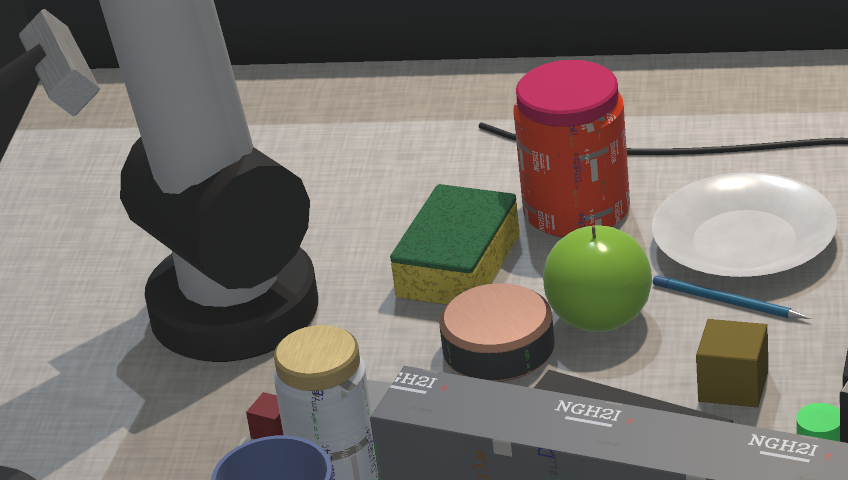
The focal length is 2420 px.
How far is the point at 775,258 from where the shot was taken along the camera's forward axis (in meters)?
1.88

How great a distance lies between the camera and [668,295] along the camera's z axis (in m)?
1.86

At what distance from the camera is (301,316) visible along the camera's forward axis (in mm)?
1863

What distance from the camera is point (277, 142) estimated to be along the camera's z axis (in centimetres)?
210.9

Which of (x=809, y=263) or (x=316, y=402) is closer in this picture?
(x=316, y=402)

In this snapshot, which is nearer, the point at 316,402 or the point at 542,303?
the point at 316,402

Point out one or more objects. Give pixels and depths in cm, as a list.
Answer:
- block (264, 417): 175.3 cm
- sponge (454, 243): 188.2 cm

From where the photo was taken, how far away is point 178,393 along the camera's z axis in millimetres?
1827

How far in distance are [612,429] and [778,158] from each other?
61.9cm

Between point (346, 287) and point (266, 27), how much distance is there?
0.39m

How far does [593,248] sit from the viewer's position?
1.80 m

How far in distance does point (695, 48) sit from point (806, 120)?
6.43 inches

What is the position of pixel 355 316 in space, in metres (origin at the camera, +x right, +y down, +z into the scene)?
(-0.053, 0.060, 1.885)

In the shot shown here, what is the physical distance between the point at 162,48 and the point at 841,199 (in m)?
0.58

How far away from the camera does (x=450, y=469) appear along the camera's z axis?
1476 millimetres

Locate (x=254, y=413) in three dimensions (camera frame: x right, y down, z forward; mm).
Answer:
(-123, 126, 1757)

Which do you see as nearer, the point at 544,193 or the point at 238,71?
the point at 544,193

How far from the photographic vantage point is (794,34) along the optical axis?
2.15m
